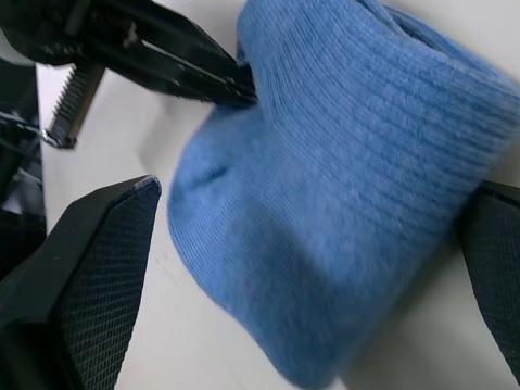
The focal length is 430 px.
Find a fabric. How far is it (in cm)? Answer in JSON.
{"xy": [314, 196], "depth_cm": 9.8}
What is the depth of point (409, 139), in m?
0.080
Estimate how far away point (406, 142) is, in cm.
8.1
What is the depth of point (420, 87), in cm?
7.9
